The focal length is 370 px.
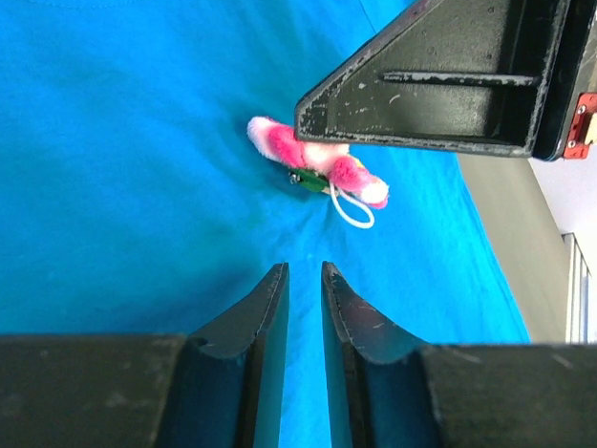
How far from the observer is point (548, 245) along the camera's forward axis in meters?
0.481

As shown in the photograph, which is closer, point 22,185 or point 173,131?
point 22,185

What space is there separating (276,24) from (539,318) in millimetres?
395

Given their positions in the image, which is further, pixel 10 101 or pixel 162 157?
pixel 162 157

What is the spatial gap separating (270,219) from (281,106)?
60 millimetres

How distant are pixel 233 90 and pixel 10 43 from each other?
81 millimetres

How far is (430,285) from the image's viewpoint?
0.251m

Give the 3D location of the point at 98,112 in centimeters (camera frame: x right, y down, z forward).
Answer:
(-6.7, -3.8, 12.5)

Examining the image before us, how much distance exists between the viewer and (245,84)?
0.173m

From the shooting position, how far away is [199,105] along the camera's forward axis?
15.3 cm

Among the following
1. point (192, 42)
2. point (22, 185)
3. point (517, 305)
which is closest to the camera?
point (22, 185)

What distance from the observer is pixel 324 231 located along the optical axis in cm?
19.0

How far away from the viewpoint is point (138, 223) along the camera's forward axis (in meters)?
0.127

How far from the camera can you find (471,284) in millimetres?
295

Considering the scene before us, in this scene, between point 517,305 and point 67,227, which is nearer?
point 67,227

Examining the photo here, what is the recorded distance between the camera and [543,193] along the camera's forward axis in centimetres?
54.4

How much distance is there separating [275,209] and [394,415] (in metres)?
0.136

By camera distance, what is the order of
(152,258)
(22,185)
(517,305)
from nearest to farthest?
(22,185) < (152,258) < (517,305)

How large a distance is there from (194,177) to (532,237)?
1.432ft

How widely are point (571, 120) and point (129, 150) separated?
14.3 cm

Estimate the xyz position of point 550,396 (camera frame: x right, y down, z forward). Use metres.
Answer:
(0.021, 0.014, 0.030)

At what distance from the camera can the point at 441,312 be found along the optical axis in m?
0.255

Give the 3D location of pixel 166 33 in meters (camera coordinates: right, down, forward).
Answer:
(-0.053, -0.077, 0.150)
